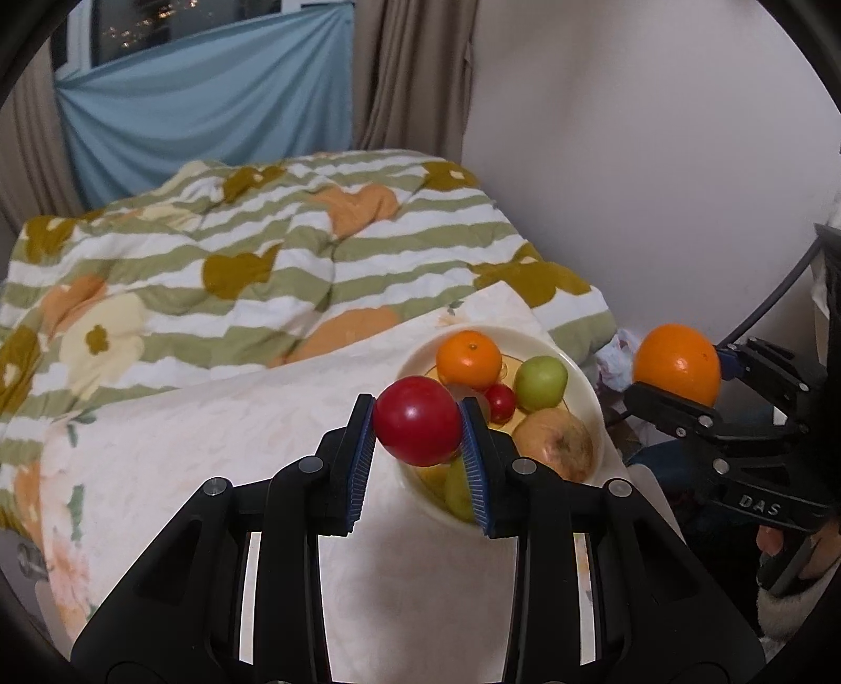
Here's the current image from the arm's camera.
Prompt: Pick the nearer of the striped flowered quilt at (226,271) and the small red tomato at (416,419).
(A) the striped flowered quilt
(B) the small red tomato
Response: (B)

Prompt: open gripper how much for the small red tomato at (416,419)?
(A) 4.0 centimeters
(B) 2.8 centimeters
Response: (B)

